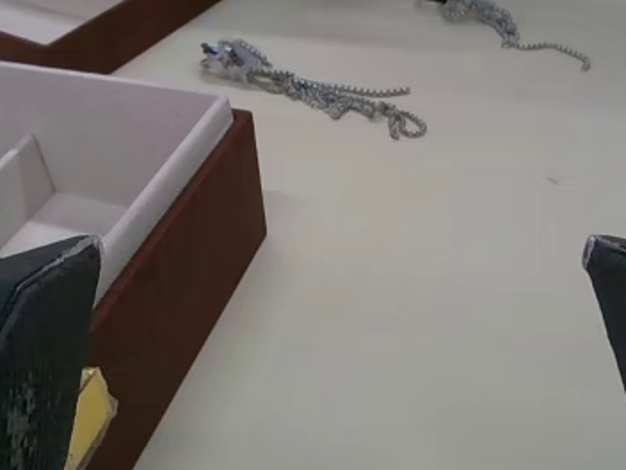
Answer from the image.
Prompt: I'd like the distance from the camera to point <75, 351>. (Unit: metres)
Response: ~0.090 m

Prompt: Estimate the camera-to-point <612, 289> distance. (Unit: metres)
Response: ~0.096 m

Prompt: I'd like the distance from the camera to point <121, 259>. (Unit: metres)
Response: ~0.160 m

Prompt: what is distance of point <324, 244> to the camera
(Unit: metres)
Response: ~0.236 m

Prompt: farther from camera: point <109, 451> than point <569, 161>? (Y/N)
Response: N

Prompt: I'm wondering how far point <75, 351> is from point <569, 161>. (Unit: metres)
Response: ~0.214 m

